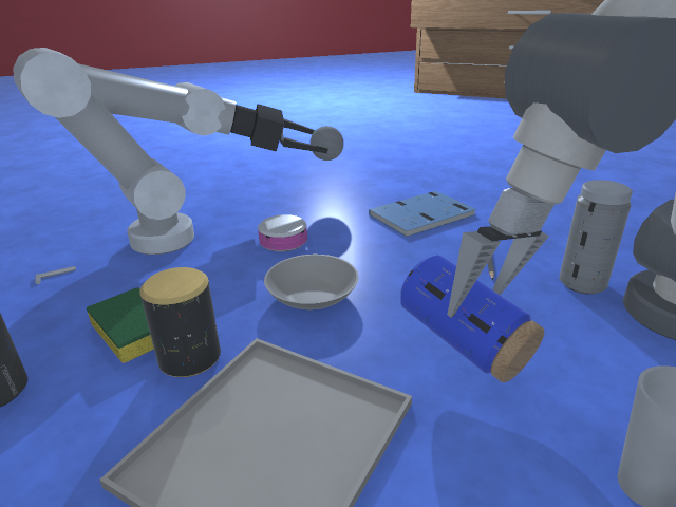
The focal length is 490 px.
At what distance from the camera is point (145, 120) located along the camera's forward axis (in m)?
1.70

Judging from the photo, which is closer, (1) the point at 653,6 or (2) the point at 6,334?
(1) the point at 653,6

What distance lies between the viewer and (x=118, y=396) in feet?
1.78

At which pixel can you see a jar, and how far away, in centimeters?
[474, 321], 49.0 centimeters

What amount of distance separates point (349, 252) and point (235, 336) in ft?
0.88

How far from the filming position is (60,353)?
609mm

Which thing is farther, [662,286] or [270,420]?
[662,286]

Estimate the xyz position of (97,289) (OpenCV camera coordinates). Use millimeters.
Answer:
(-364, 55, 738)

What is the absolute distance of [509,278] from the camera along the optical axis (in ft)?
1.78

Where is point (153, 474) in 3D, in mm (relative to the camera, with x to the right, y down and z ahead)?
(-170, 204, 450)

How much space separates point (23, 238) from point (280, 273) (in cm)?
52.7

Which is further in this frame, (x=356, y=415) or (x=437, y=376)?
(x=437, y=376)

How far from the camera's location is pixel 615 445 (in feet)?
1.55

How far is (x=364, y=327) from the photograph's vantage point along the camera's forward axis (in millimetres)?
642

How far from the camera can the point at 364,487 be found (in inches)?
17.22

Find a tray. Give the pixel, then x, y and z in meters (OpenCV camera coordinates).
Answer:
(265, 437), at (-0.072, 0.183, 0.484)

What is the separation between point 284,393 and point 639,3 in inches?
19.22

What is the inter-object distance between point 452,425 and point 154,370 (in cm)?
34.7

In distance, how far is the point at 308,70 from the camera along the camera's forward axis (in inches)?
105.28

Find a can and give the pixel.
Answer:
[181, 321]
